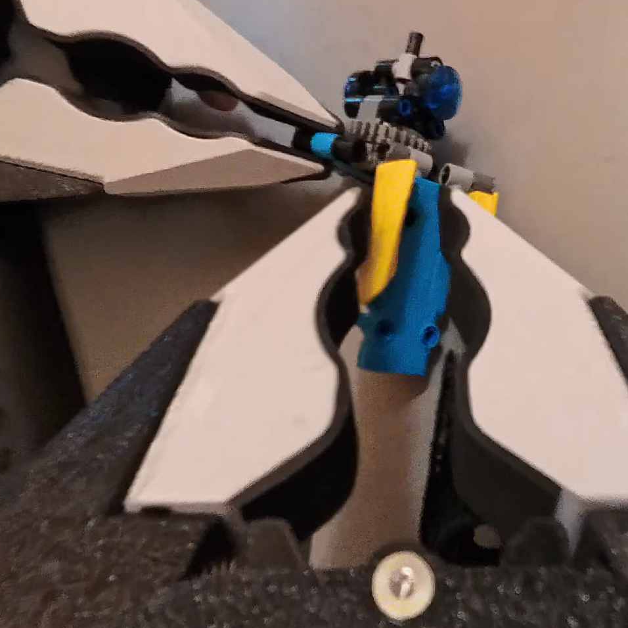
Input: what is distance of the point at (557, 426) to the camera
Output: Depth: 6.9 cm.
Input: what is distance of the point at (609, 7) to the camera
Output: Depth: 14.1 cm.
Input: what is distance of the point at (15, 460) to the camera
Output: Depth: 25.7 cm.
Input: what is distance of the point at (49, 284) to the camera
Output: Depth: 30.8 cm.
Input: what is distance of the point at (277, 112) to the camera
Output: Depth: 15.4 cm.
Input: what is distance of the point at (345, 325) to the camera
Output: Depth: 10.8 cm.
